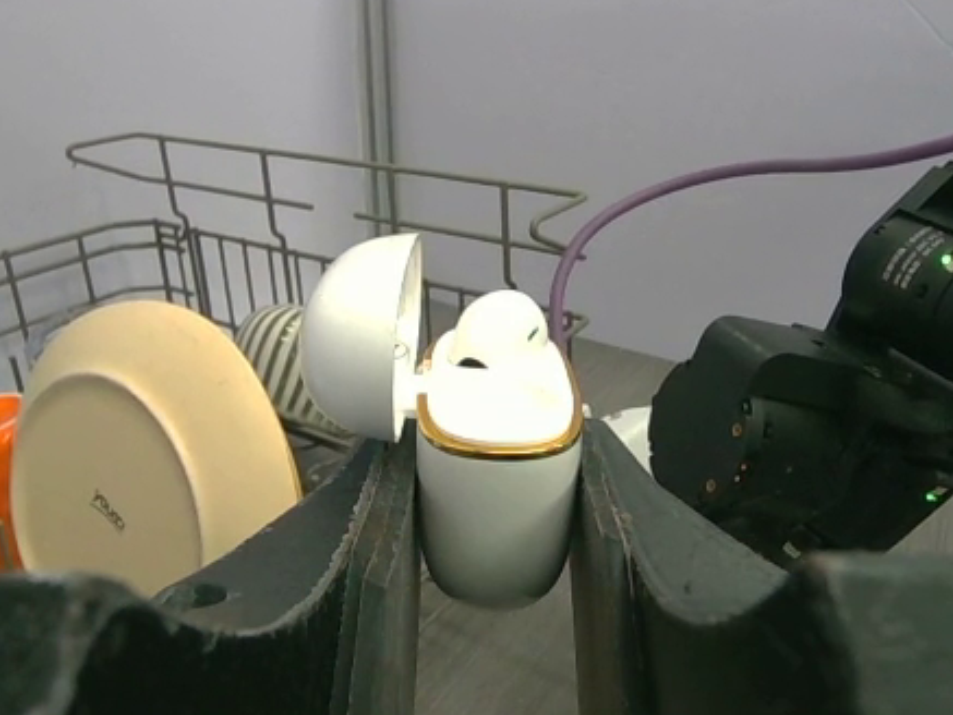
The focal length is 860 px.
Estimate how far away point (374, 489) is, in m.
0.106
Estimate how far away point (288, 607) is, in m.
0.068
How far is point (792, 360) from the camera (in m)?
0.287
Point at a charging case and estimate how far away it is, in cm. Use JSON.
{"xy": [493, 400], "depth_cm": 11.6}
